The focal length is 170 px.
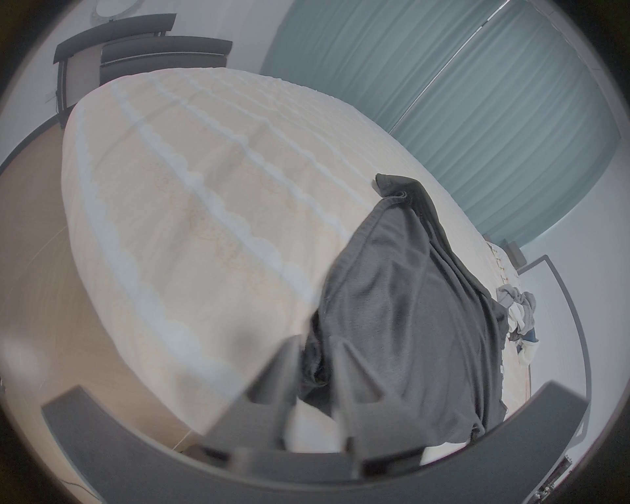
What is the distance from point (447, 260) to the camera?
0.820ft

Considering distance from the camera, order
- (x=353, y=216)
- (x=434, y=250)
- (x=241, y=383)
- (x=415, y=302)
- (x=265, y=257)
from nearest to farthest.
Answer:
1. (x=241, y=383)
2. (x=265, y=257)
3. (x=415, y=302)
4. (x=353, y=216)
5. (x=434, y=250)

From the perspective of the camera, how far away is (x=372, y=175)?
0.284 metres

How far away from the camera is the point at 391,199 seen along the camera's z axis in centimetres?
23.7

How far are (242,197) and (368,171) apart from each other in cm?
24.6

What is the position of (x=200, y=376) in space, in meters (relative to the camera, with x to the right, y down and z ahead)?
(-0.058, 0.064, 0.064)

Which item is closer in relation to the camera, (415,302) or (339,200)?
(415,302)

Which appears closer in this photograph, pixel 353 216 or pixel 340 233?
pixel 340 233

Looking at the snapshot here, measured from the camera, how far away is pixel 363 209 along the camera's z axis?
0.676 ft

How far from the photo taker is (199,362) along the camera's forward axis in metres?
0.068

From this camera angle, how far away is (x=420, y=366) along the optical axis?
12.1cm

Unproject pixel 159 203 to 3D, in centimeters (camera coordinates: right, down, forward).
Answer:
(-10.9, -3.4, 9.2)

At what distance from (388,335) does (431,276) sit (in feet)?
0.424

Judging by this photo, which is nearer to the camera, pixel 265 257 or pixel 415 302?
pixel 265 257

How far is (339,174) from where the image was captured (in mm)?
227

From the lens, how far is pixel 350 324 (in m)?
0.111

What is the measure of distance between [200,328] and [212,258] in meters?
0.043

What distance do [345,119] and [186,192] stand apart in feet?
1.955

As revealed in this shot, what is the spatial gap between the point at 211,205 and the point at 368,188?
219 millimetres

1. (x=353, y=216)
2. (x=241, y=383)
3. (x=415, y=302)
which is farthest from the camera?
(x=353, y=216)

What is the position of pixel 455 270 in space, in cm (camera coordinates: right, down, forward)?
(24.5, 3.3, 24.4)

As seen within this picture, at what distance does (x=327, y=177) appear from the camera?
0.679ft

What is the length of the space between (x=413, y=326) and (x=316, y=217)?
14.0 cm
